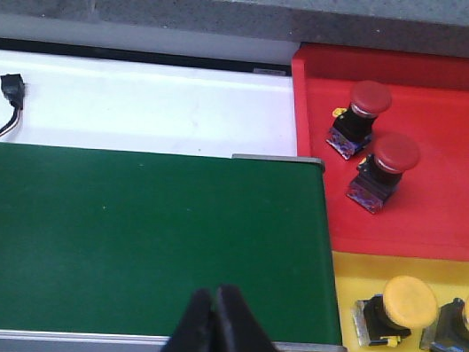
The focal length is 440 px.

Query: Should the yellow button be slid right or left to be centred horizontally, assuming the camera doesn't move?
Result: Left.
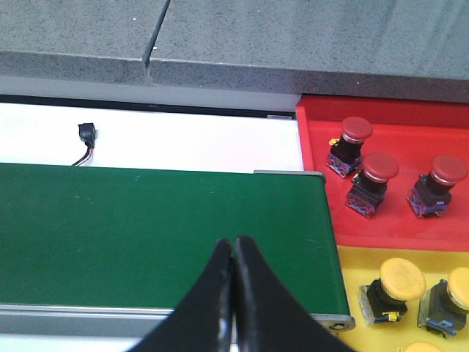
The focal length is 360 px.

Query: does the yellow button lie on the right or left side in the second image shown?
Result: Right.
